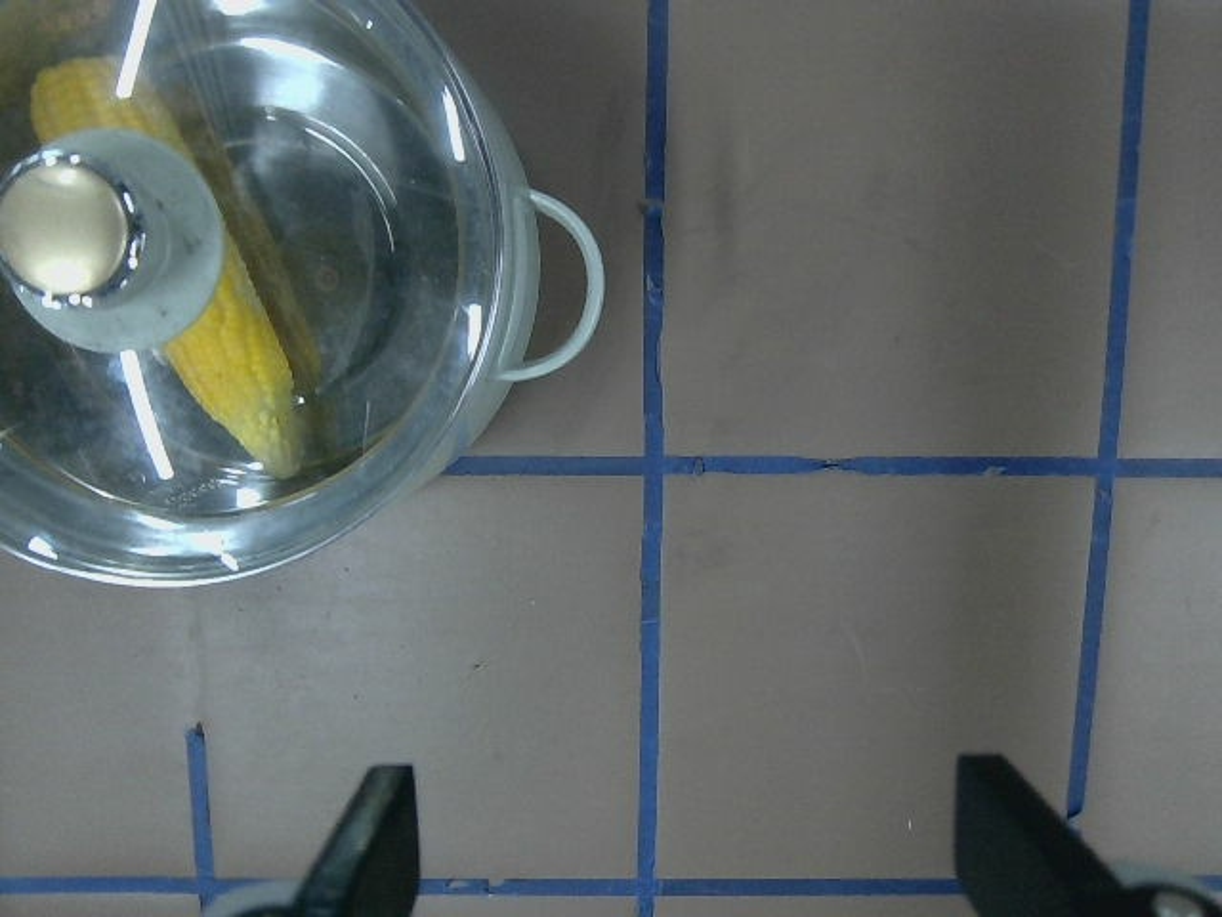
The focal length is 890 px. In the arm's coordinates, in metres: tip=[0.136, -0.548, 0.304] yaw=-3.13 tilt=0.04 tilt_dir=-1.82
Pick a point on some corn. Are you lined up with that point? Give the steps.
Corn: pixel (226, 358)
Where the gripper would land: (634, 525)
Offset right in the picture ≈ -0.168 m
Offset up in the picture ≈ 0.087 m
Picture right, in the arm's axes = (cos(yaw), sin(yaw)) = (cos(-3.13), sin(-3.13)) = (-1.000, -0.012)
Picture up, in the arm's axes = (-sin(yaw), cos(yaw)) = (0.012, -1.000)
Move = offset right · picture right + offset up · picture up = -0.168 · (-1.000, -0.012) + 0.087 · (0.012, -1.000) = (0.169, -0.085) m
New position = tip + move = (0.136, -0.548) + (0.169, -0.085) = (0.305, -0.633) m
Distance to move = √(0.169² + (-0.085)²) = 0.189 m
Lined up (within 0.02 m)? 0.189 ≥ 0.02, so no
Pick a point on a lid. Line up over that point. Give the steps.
Lid: pixel (252, 195)
Where the gripper would land: (634, 525)
Offset right in the picture ≈ -0.172 m
Offset up in the picture ≈ 0.162 m
Picture right, in the arm's axes = (cos(yaw), sin(yaw)) = (cos(-3.13), sin(-3.13)) = (-1.000, -0.012)
Picture up, in the arm's axes = (-sin(yaw), cos(yaw)) = (0.012, -1.000)
Move = offset right · picture right + offset up · picture up = -0.172 · (-1.000, -0.012) + 0.162 · (0.012, -1.000) = (0.174, -0.160) m
New position = tip + move = (0.136, -0.548) + (0.174, -0.160) = (0.310, -0.708) m
Distance to move = √(0.174² + (-0.160)²) = 0.236 m
Lined up already (within 0.02 m)? 0.236 ≥ 0.02, so no
